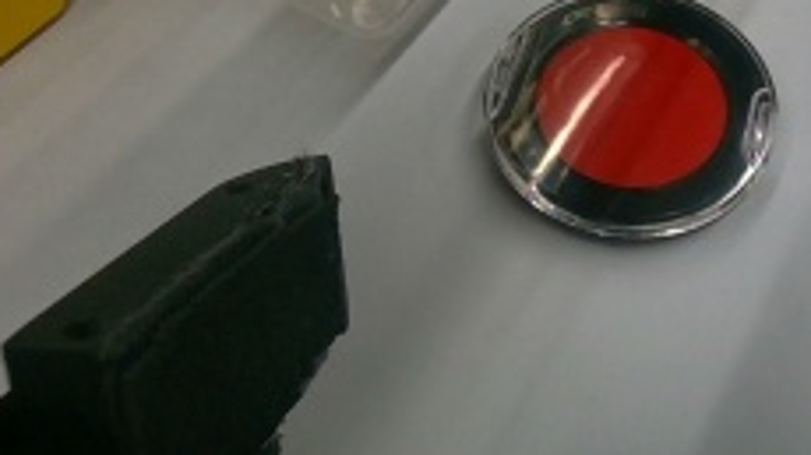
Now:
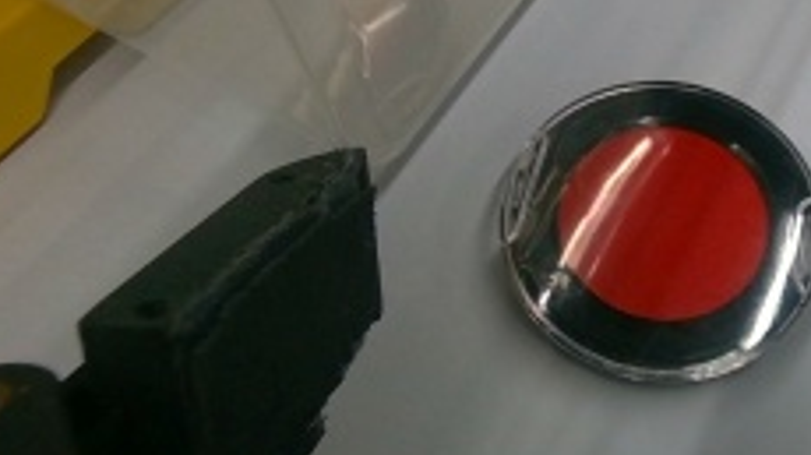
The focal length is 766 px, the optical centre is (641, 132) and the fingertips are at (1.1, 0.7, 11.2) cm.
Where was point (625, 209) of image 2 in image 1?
[597, 96]
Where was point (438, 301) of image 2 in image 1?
[426, 172]
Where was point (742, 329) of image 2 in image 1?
[699, 195]
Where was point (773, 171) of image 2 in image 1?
[733, 66]
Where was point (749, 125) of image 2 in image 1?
[713, 28]
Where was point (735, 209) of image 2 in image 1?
[696, 97]
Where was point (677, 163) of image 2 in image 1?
[644, 59]
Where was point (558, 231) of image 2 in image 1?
[537, 111]
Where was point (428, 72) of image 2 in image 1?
out of view
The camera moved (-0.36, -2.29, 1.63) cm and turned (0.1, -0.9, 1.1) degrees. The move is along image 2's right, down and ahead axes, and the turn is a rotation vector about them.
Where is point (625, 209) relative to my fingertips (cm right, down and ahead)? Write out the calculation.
Same point in image 1: (597, 96)
Lens distortion: small
With the camera's turn undone = (597, 96) rotated by (-0.1, 0.9, -1.1) degrees = (608, 98)
Disparity in y = 98 - 209 = -111 px
Pixels from centre = 98 - 132 = -34 px
Depth = (focal length * move down - pixels from centre * move ahead) / disparity = (766 * (-2.29) - (-34) * 1.63) / (-111) = (-1754.14 - (-55.42)) / (-111) = -1698.72 / (-111) = 15.3 cm
Right of the camera = (x - centre x) * depth / focal length = (625 - 641) * 15.3 / 766 = -0.3 cm
Down from the camera = (y - centre y) * depth / focal length = (209 - 132) * 15.3 / 766 = 1.5 cm
Offset = (right, down, depth) - fingertips = (-0.3, 1.5, 15.3) - (1.1, 0.7, 11.2) = (-1.4, 0.8, 4.1) cm
Between the fingers? no
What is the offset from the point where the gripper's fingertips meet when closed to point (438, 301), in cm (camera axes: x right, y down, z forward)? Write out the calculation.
Same point in image 1: (426, 172)
Lens distortion: small
With the camera's turn undone = (426, 172) rotated by (-0.1, 0.9, -1.1) degrees = (440, 177)
Disparity in y = 177 - 301 = -124 px
Pixels from centre = 177 - 132 = 45 px
Depth = (focal length * move down - pixels from centre * move ahead) / disparity = (766 * (-2.29) - 45 * 1.63) / (-124) = (-1754.14 - 73.35) / (-124) = -1827.49 / (-124) = 14.7 cm
Right of the camera = (x - centre x) * depth / focal length = (438 - 641) * 14.7 / 766 = -3.9 cm
Down from the camera = (y - centre y) * depth / focal length = (301 - 132) * 14.7 / 766 = 3.2 cm
Offset = (right, down, depth) - fingertips = (-3.9, 3.2, 14.7) - (1.1, 0.7, 11.2) = (-5.0, 2.5, 3.5) cm
Between the fingers? no
